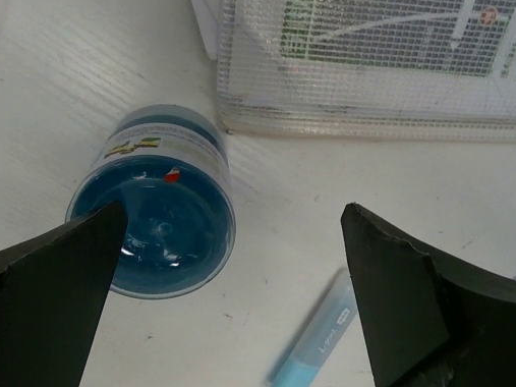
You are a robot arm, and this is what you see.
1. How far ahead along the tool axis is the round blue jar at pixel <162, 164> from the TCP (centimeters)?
0.9
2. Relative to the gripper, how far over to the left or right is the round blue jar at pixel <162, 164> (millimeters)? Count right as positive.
-25
